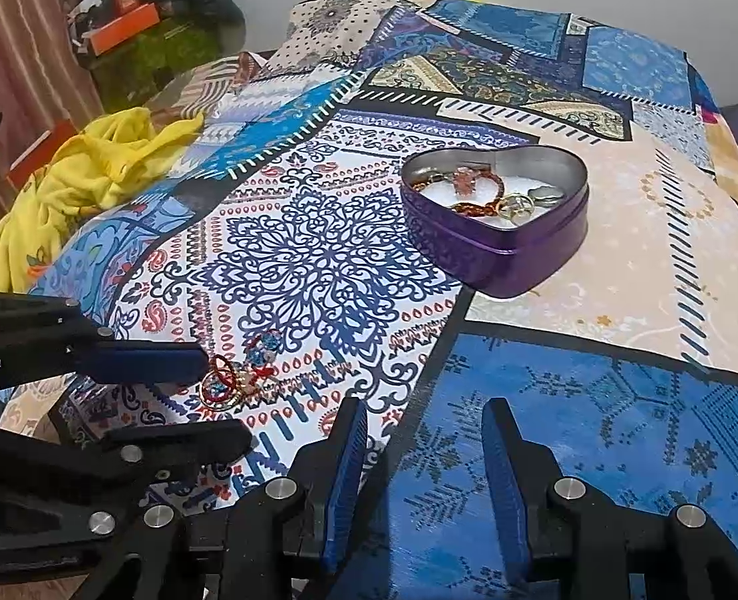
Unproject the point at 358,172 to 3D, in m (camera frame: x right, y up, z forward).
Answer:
(-0.009, 0.090, 0.281)

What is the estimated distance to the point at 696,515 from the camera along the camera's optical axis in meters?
0.053

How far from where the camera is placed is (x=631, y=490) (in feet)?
0.333

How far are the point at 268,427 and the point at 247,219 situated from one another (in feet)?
0.466

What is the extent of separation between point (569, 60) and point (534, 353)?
65.1 centimetres

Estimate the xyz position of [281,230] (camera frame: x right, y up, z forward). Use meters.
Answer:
(-0.053, 0.041, 0.242)

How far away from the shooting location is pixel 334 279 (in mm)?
206

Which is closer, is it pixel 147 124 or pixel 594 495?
pixel 594 495

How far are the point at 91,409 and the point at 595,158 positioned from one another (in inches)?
13.25

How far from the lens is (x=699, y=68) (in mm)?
918

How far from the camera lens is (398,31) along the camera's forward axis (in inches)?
21.00

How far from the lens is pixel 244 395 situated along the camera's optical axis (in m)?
0.164

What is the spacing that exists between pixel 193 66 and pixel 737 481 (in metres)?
1.914

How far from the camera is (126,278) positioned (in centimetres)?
19.9

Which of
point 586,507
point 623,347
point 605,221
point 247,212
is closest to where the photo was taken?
point 586,507

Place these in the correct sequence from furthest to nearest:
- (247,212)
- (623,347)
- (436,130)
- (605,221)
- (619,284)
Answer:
(436,130), (247,212), (605,221), (619,284), (623,347)

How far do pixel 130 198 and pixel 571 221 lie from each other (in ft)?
2.019

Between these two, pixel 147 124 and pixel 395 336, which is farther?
pixel 147 124

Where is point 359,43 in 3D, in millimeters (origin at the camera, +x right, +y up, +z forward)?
(-25, 388, 539)

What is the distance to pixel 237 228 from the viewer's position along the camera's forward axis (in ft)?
0.777

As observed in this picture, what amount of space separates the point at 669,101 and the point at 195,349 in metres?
0.703

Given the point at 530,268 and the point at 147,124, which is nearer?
the point at 530,268

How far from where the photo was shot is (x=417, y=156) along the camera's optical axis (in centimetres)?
22.5
